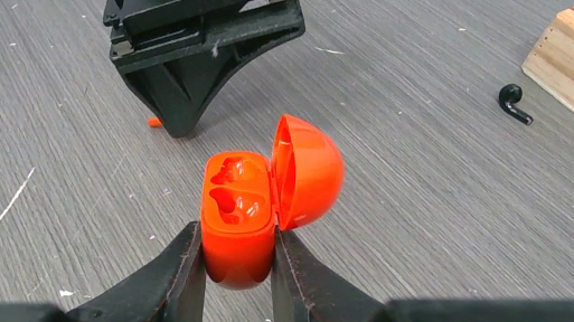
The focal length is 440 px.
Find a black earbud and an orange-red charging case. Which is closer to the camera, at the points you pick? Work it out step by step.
Black earbud: at (510, 94), depth: about 32.0 cm
Orange-red charging case: at (254, 195), depth: about 12.5 cm
Compare the depths: 12.5 < 32.0
Closer to the camera: orange-red charging case
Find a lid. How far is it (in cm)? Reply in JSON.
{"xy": [307, 163], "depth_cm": 11.5}
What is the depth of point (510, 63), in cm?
35.6
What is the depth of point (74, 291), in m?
0.248
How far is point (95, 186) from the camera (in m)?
0.288
